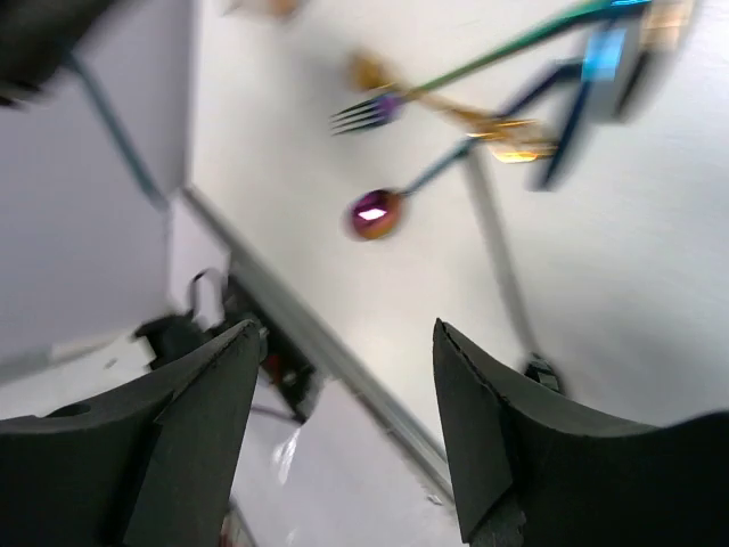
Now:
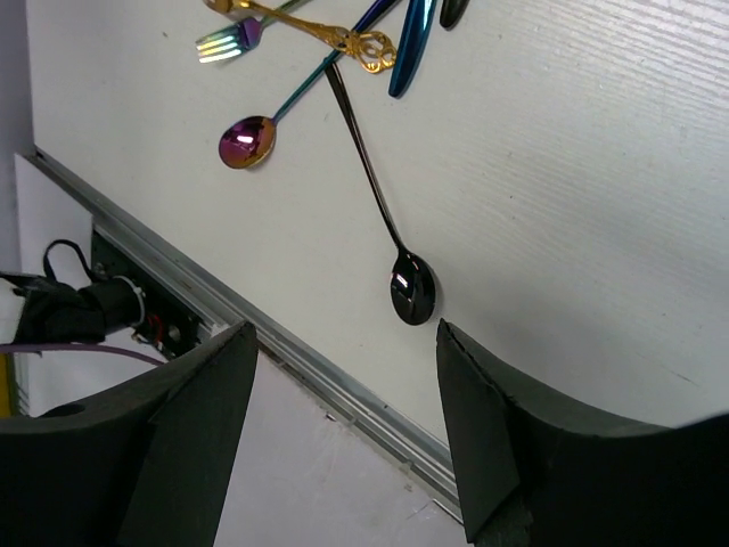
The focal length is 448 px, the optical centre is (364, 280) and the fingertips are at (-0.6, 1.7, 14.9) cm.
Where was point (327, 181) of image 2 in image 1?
[453, 263]
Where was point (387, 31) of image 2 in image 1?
[536, 120]
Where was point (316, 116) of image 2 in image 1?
[445, 198]
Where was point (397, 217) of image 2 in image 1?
[527, 313]
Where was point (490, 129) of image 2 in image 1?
[653, 238]
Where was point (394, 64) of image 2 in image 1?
[542, 156]
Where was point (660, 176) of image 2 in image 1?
out of view
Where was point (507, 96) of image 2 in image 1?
[680, 204]
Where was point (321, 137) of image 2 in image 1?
[451, 218]
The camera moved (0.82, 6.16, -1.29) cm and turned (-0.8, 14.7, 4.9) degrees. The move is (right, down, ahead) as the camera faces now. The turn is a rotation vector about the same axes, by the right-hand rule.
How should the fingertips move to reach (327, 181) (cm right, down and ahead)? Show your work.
Match in image 1: (453, 263)
Lens distortion: small
Corrected for the turn = (453, 263) rotated by (0.8, -14.7, -4.9) degrees = (335, 255)
Parallax in y = 255 - 181 = 74 px
Pixels from centre = 255 - 280 = -25 px
Depth = (focal length · move down - pixels from centre · move ahead) / parallax = (448 · 6.16 - (-25) · (-1.29)) / 74 = (2759.68 - 32.25) / 74 = 2727.43 / 74 = 36.9 cm
Right of the camera = (x - centre x) · depth / focal length = (327 - 364) · 36.9 / 448 = -3.0 cm
Down from the camera = (y - centre y) · depth / focal length = (181 - 280) · 36.9 / 448 = -8.2 cm
Offset = (right, down, depth) - fingertips = (-3.0, -8.2, 36.9) - (-0.6, 1.7, 14.9) = (-2.4, -9.9, 22.0) cm
Would closing now pinch that exact spot? no
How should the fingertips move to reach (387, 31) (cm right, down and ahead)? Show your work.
Match in image 1: (536, 120)
Lens distortion: small
Corrected for the turn = (536, 120) rotated by (0.8, -14.7, -4.9) degrees = (401, 114)
Parallax in y = 114 - 31 = 83 px
Pixels from centre = 114 - 280 = -166 px
Depth = (focal length · move down - pixels from centre · move ahead) / parallax = (448 · 6.16 - (-166) · (-1.29)) / 83 = (2759.68 - 214.14) / 83 = 2545.54 / 83 = 30.7 cm
Right of the camera ≈ 1.6 cm
Down from the camera ≈ -17.3 cm
Offset = (right, down, depth) - fingertips = (1.6, -17.3, 30.7) - (-0.6, 1.7, 14.9) = (2.2, -19.0, 15.8) cm
Would closing now pinch that exact spot? no
